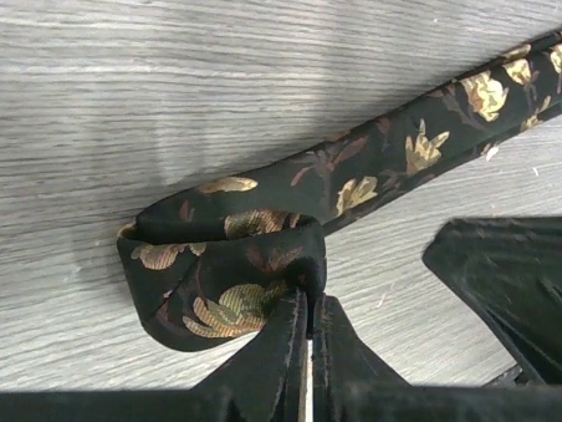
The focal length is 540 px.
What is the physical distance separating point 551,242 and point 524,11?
0.163 m

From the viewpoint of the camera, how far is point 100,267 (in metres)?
0.162

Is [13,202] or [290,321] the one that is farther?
[13,202]

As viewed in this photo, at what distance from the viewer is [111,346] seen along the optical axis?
17.4cm

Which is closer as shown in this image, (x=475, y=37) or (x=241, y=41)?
(x=241, y=41)

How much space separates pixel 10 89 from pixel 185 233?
5.6 cm

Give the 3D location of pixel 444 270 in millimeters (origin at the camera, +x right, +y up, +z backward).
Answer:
(52, -19, -166)

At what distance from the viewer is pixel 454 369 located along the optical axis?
0.356m

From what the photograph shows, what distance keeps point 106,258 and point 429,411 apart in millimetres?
144

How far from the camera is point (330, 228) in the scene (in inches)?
8.15

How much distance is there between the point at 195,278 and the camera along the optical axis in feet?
0.462

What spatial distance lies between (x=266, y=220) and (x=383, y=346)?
0.165 meters

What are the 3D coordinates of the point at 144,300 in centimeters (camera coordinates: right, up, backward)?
(-3.7, -2.5, -14.8)

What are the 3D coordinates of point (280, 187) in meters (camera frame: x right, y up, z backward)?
(0.000, 0.008, -0.180)

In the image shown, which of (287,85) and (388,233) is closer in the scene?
(287,85)

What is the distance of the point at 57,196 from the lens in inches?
5.83

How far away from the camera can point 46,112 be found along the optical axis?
139mm

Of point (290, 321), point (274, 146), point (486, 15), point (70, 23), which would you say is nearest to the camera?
point (290, 321)

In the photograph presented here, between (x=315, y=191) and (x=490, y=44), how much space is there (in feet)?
0.431

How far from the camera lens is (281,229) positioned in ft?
0.461

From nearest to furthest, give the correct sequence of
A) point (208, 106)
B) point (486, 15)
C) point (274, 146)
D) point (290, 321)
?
point (290, 321) < point (208, 106) < point (274, 146) < point (486, 15)

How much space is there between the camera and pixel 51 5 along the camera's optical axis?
0.132 metres

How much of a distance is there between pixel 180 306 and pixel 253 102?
7.2cm
